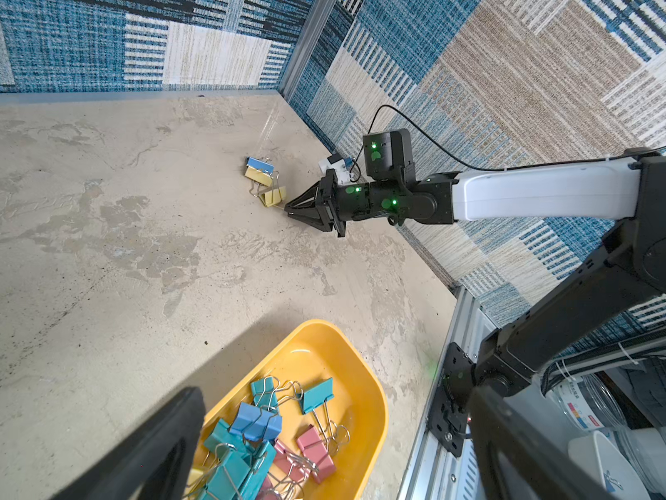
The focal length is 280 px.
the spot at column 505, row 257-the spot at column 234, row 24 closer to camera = spot at column 234, row 24
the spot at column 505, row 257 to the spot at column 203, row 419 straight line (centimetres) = 72.8
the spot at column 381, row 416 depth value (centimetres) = 35.8
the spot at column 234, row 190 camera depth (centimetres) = 49.4
